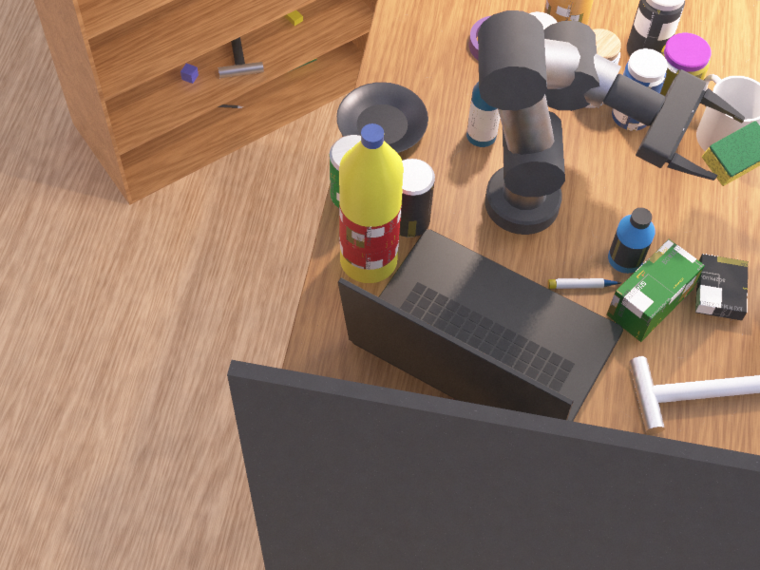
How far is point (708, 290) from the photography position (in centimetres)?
176.4

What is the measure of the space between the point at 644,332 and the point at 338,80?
167.9cm

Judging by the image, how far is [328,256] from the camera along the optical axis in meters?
1.809

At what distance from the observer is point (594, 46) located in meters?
1.738

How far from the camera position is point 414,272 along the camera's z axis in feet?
5.851

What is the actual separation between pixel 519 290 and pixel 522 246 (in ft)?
0.286

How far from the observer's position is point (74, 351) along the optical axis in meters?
2.770

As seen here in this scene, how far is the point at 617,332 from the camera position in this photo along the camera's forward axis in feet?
5.707

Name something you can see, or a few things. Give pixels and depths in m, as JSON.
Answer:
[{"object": "marker", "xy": [580, 283], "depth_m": 1.778}, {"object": "sponge", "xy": [734, 154], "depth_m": 1.703}]

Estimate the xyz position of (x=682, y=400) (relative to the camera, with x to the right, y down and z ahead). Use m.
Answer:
(0.433, 0.165, 1.689)

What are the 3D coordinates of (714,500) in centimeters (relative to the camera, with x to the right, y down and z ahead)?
(39.8, 25.6, 140.1)

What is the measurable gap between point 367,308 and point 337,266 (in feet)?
0.823

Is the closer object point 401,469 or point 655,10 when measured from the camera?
point 401,469

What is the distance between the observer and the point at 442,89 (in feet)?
6.501

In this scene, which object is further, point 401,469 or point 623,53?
point 623,53

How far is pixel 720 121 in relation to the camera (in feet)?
6.091

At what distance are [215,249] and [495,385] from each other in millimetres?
1506

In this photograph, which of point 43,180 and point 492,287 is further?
point 43,180
